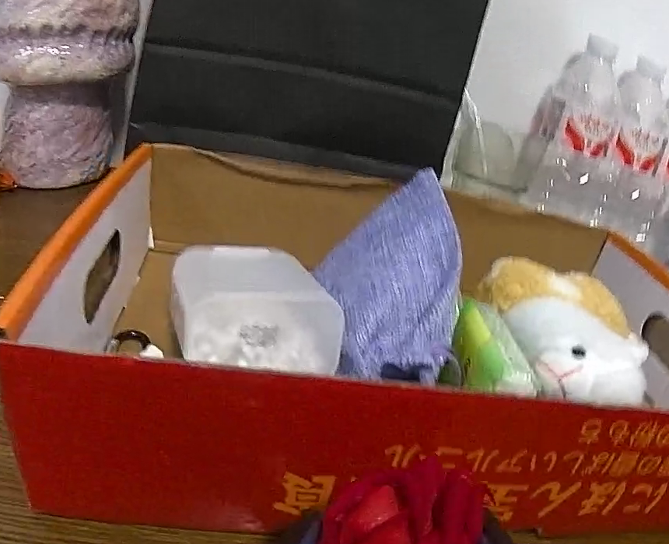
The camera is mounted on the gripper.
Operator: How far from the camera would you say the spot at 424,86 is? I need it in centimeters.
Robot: about 43.5 cm
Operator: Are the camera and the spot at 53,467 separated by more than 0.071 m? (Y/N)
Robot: Y
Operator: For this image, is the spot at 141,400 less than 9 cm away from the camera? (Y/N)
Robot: N
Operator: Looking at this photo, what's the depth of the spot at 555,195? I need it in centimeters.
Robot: about 54.9 cm
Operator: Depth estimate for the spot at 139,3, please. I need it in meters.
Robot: about 0.449 m
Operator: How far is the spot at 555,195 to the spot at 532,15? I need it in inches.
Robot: about 7.4 in
